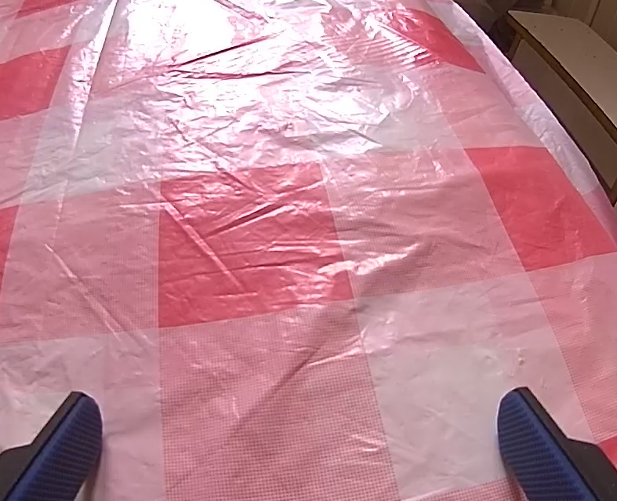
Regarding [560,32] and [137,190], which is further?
[560,32]

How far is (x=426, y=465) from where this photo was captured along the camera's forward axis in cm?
10.6

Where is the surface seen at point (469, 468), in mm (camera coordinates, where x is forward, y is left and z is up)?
(104, -39, -53)

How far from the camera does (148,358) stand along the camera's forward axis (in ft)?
0.40

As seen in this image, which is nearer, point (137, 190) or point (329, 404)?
point (329, 404)

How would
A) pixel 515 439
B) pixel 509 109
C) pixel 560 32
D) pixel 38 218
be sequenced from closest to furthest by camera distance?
pixel 515 439, pixel 38 218, pixel 509 109, pixel 560 32

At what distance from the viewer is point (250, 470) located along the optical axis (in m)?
0.11

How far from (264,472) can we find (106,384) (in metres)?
0.05

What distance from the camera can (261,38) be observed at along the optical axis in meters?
0.22

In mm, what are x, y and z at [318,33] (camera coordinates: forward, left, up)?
(221, -5, 107)

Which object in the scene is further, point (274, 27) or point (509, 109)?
point (274, 27)

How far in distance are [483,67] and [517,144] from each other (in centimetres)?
6.4

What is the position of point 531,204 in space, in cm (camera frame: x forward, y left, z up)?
(15.7, -7.9, 1.7)

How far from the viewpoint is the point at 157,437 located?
11.0 centimetres

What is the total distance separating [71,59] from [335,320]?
19.1 cm

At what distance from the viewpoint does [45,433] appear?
0.09 m

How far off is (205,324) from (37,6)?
266 mm

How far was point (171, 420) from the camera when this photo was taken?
11.2cm

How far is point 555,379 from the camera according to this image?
11.8 cm

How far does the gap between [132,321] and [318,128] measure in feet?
0.32

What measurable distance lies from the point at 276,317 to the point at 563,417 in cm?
8.4

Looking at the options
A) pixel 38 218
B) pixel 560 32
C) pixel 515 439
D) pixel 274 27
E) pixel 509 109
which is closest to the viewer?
pixel 515 439

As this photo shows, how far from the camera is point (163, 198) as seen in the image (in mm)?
157
